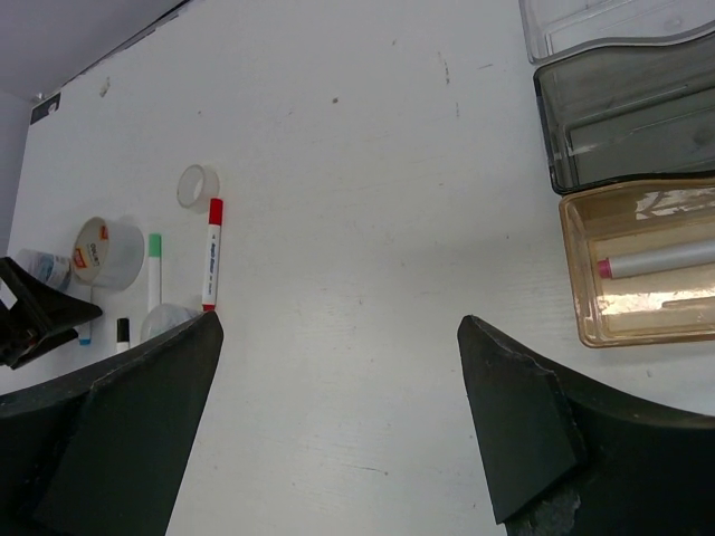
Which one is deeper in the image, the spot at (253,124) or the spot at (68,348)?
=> When the spot at (68,348) and the spot at (253,124) are compared by camera distance, the farther is the spot at (68,348).
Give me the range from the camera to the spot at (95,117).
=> The camera sees the spot at (95,117) at a depth of 67.7 cm.
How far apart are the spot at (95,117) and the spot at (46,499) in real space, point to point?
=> A straight line from the spot at (95,117) to the spot at (46,499) would be 76.2 cm long.
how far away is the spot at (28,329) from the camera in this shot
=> The distance between the camera and the spot at (28,329) comes out to 47.7 cm.
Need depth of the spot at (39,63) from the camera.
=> The camera is separated from the spot at (39,63) by 75.5 cm.
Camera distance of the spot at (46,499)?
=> The spot at (46,499) sits 6.8 cm from the camera.
